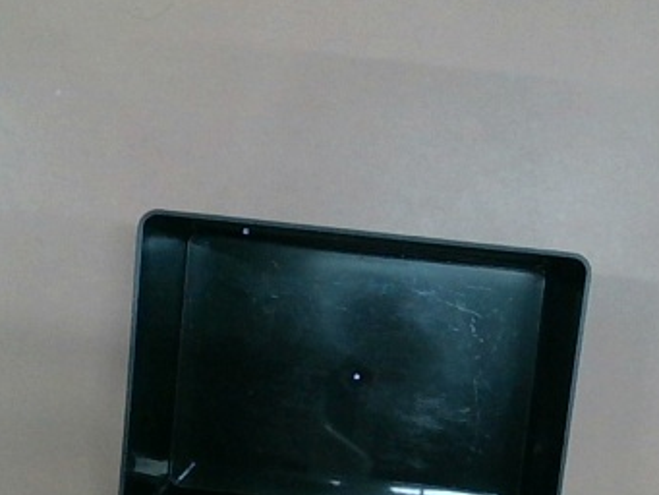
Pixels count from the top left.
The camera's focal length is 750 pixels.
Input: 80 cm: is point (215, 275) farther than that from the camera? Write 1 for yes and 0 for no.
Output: 0
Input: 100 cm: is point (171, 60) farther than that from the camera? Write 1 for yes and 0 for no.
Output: 0
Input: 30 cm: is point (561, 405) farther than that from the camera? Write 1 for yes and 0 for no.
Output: 1
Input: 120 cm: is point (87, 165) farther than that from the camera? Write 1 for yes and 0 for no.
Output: 0
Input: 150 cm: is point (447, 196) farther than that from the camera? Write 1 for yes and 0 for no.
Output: 0
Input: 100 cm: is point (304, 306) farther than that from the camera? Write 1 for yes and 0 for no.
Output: 0
